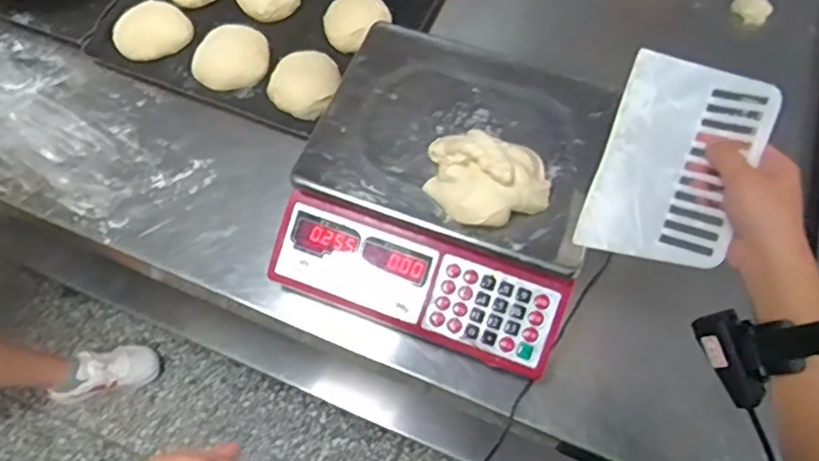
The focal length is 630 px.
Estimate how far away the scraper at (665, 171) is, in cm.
51.2
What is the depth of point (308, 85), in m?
0.770
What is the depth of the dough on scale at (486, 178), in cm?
59.9
